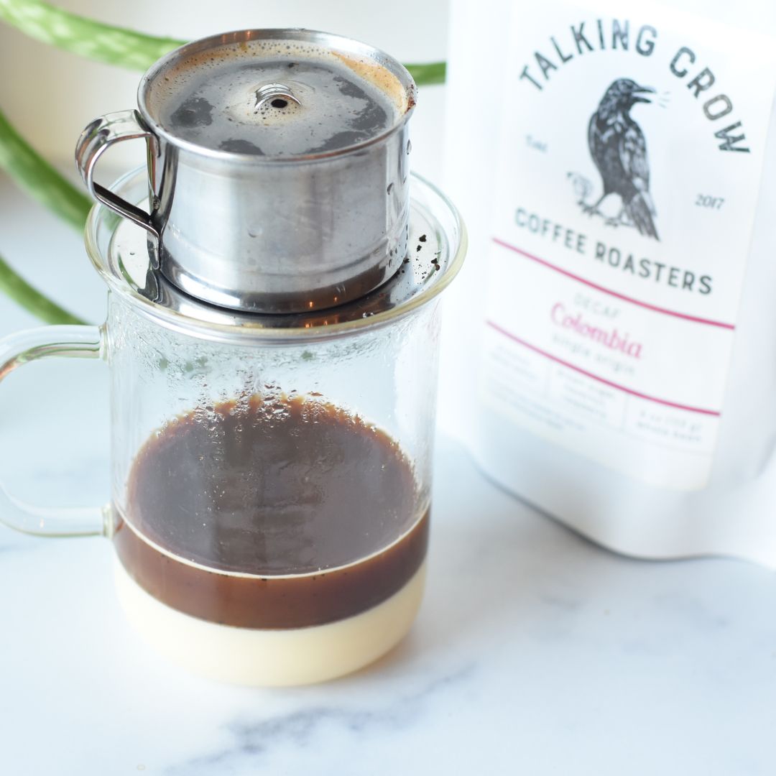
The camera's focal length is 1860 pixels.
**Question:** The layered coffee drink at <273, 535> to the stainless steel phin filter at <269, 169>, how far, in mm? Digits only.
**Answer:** 108

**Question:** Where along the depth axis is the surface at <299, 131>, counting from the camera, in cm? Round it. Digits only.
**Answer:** 44

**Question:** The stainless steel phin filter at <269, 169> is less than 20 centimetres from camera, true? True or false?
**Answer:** false

